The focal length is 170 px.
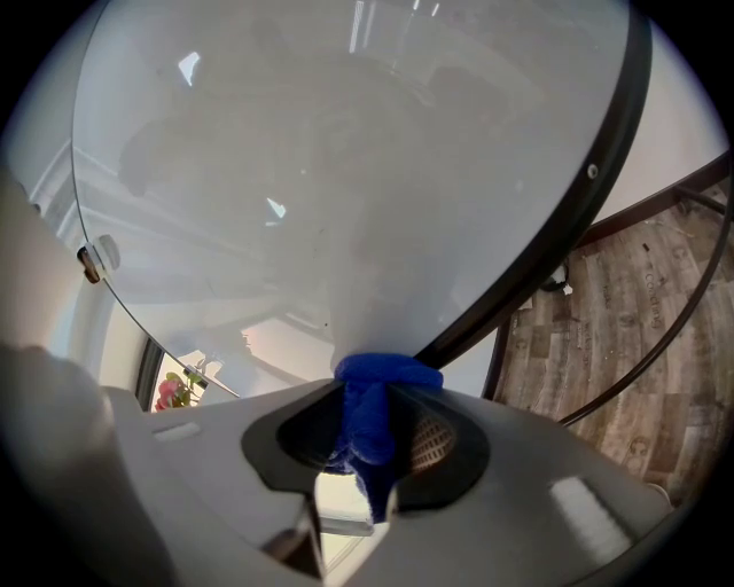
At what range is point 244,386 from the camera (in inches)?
7.87

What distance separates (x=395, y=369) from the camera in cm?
10.3

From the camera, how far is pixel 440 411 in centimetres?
6.4

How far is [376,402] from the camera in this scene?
97mm

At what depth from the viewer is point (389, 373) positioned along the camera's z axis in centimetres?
10.3

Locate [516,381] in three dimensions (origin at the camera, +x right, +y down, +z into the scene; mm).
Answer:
(695, 420, 606)

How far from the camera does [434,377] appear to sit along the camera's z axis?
101 millimetres

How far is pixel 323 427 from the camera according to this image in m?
0.081

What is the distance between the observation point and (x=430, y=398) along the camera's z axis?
0.076 metres

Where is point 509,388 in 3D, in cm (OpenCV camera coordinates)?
(67.1, 45.9, 61.9)

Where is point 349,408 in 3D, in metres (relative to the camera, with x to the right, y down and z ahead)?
(-0.012, 0.076, 0.099)

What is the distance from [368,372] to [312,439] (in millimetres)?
51

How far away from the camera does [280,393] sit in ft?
0.245
